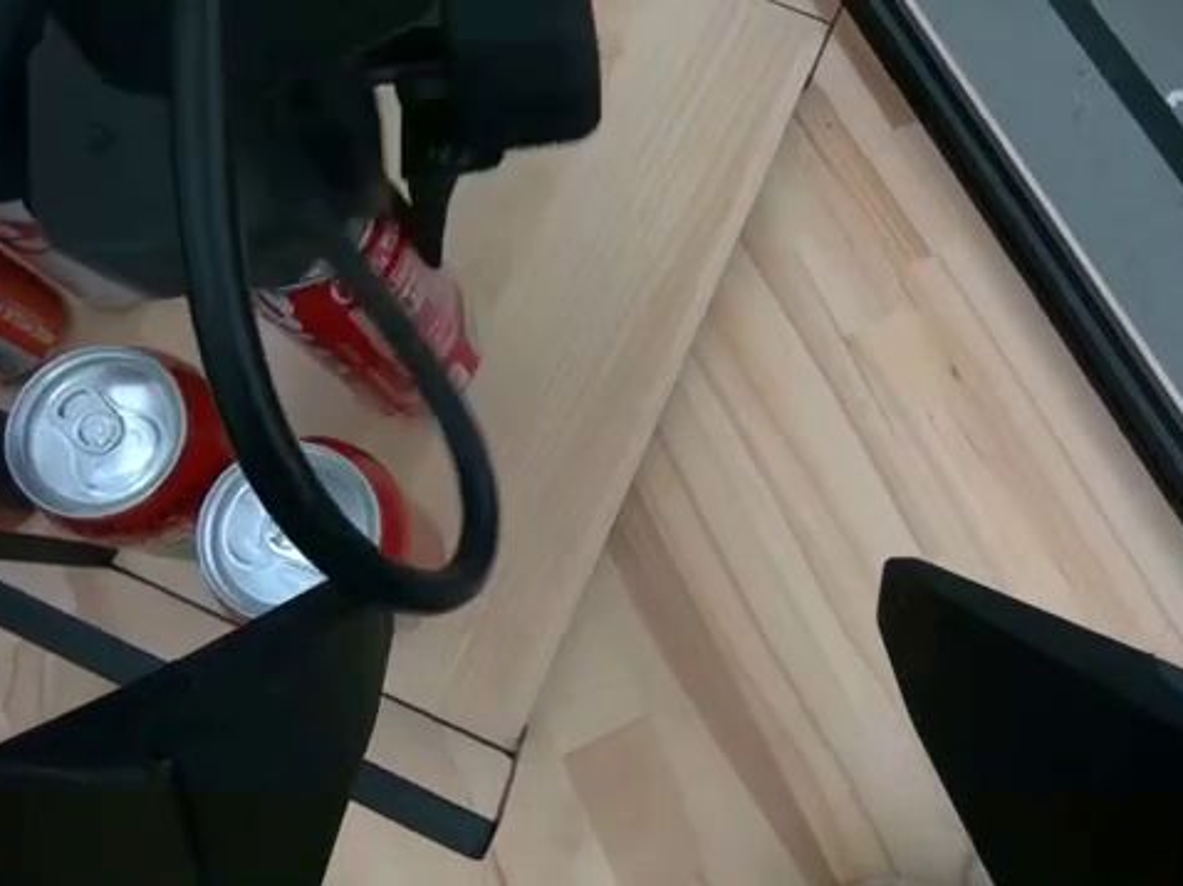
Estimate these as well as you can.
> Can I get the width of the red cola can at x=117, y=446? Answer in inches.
2.5
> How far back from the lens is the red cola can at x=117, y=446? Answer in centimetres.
24.4
